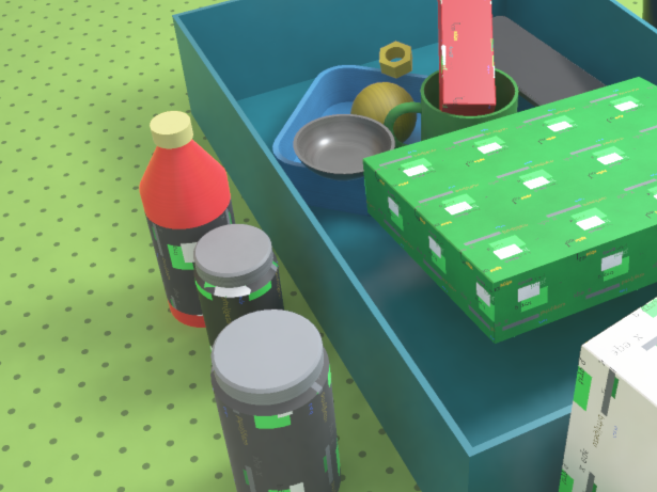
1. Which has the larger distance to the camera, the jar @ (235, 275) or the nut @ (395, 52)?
The nut.
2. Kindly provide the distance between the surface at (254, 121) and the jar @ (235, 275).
About 36.9 centimeters.
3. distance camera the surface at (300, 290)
About 84.9 centimeters.
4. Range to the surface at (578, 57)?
About 104.0 centimeters.
